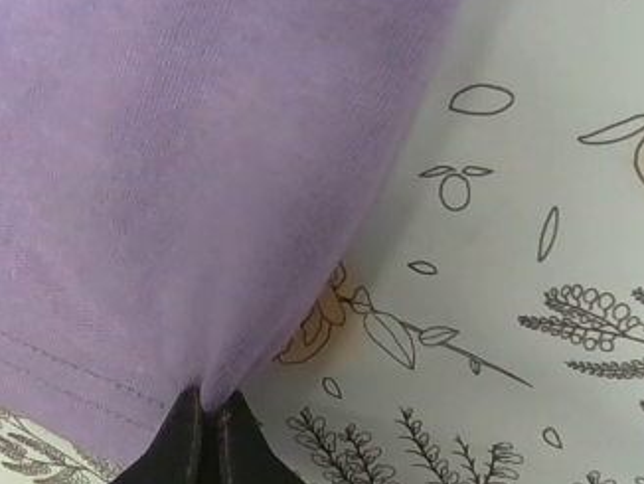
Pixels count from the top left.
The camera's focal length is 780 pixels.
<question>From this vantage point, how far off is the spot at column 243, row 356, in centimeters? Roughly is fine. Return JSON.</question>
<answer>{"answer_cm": 13}</answer>
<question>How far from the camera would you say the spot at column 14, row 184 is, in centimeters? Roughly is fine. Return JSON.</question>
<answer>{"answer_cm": 13}</answer>
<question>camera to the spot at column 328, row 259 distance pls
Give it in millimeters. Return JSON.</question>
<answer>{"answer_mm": 127}</answer>
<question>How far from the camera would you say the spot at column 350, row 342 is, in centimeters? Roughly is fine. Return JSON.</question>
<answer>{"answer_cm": 13}</answer>
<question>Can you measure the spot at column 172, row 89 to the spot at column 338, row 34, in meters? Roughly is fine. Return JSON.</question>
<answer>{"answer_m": 0.03}</answer>
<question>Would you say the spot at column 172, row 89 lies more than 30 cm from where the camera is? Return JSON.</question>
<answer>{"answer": false}</answer>
